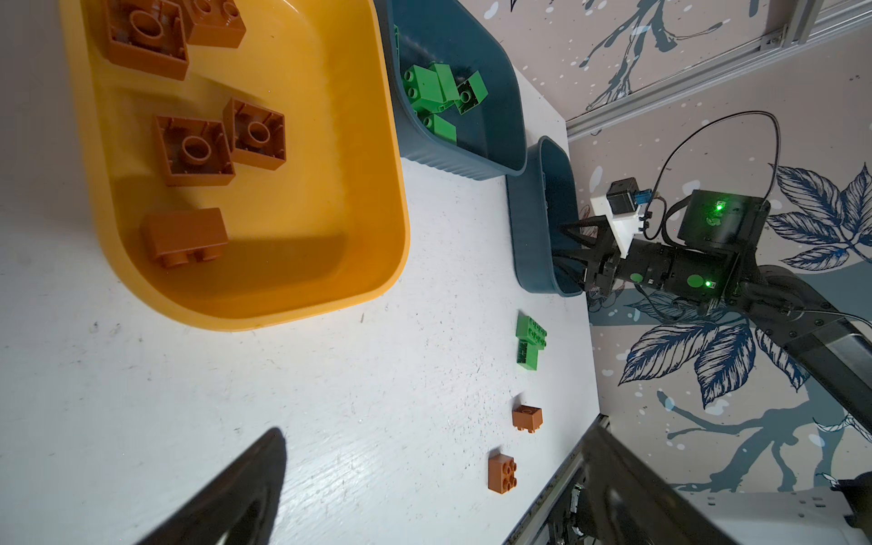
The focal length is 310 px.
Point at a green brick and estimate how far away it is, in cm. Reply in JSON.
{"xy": [422, 86], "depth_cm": 31.8}
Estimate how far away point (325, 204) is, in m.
0.254
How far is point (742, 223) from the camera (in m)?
0.342
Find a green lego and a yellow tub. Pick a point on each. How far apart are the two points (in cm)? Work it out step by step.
Green lego: pixel (473, 91), depth ≈ 39.7 cm
Yellow tub: pixel (316, 218), depth ≈ 24.5 cm
Offset in the image plane ≈ 22.8 cm
Depth offset = 39.7 - 24.5 = 15.2 cm
Total distance = √(offset in the image plane² + depth offset²) = √(22.8² + 15.2²) = 27.4 cm
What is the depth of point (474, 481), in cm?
36.2
